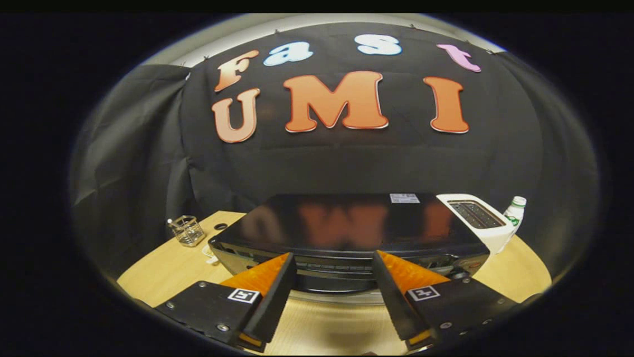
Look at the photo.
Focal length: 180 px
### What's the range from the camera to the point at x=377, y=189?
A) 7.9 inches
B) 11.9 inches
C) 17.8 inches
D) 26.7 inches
D

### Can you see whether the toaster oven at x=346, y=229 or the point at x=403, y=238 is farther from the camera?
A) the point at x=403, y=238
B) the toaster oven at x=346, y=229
B

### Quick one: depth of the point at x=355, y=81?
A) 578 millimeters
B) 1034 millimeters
A

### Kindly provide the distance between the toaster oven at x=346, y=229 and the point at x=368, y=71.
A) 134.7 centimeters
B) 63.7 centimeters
B

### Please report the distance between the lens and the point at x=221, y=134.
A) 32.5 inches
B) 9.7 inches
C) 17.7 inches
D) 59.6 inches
A

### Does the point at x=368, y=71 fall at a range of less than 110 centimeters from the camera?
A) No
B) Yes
B

